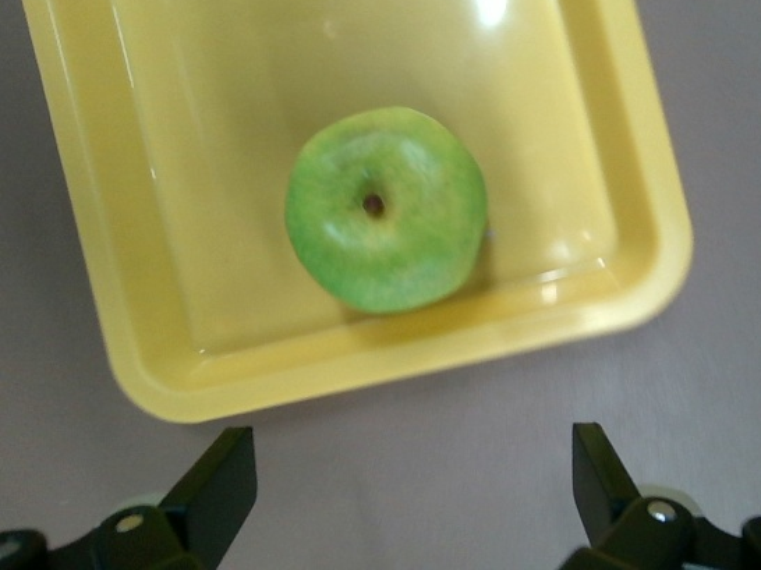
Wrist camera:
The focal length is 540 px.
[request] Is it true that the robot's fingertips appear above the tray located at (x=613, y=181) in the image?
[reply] No.
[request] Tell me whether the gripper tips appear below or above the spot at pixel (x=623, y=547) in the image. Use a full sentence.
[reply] In the image, the gripper tips are above the spot at pixel (x=623, y=547).
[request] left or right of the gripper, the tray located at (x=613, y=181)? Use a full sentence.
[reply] To center on the tray located at (x=613, y=181), the arm must translate right.
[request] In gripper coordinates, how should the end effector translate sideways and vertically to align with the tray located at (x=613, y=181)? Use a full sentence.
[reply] Aligning the claw with the tray located at (x=613, y=181) in the gripper frame takes 3.4 in right and 3.0 in up.
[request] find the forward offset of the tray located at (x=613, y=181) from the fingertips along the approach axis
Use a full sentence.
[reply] Counting only the direction the gripper points, the tray located at (x=613, y=181) is ahead of the jaw tips by 3.5 in.
